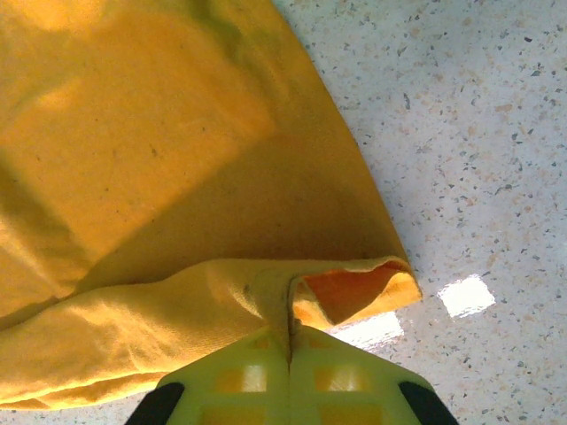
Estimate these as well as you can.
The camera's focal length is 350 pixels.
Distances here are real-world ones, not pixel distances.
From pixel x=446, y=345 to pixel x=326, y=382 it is 5.9 in.
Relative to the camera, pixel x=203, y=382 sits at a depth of 2.5 in.
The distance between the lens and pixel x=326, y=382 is 2.8 in.
